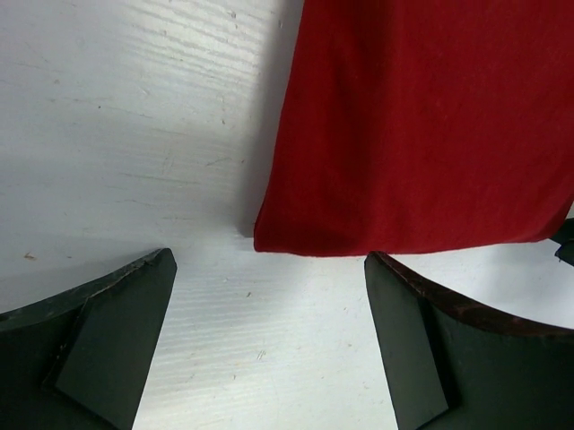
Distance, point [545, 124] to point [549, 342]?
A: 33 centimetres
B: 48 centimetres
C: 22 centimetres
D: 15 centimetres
C
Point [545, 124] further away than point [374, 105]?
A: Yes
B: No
A
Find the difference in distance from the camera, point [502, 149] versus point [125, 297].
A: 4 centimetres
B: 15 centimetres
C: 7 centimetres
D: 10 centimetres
D
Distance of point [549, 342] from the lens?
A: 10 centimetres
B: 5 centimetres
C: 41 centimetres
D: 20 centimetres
B
